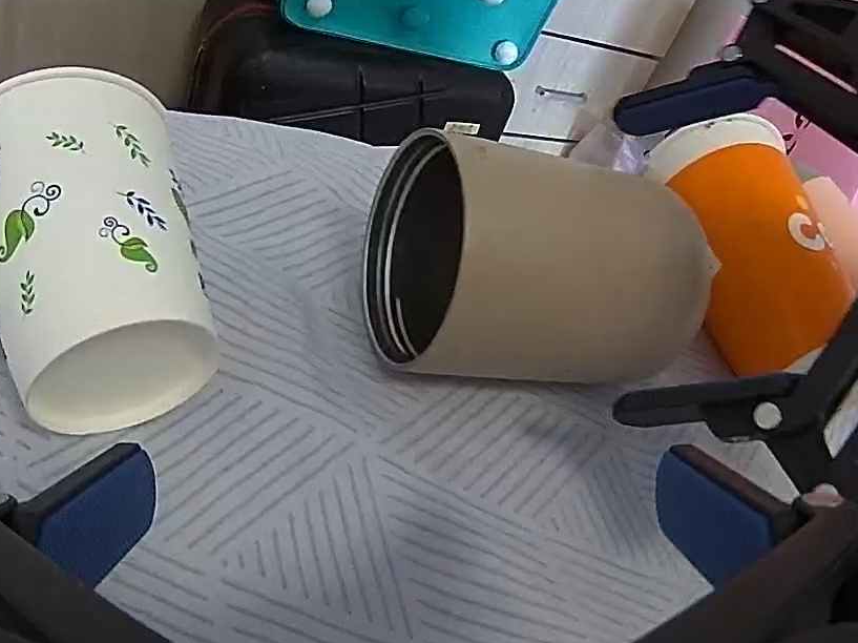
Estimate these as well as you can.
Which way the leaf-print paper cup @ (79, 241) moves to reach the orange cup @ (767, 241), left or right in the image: right.
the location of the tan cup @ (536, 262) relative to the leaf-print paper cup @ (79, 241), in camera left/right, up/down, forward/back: 4 inches to the right, 0 inches down and 2 inches forward
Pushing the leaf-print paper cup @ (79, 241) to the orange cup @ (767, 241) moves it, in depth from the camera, farther
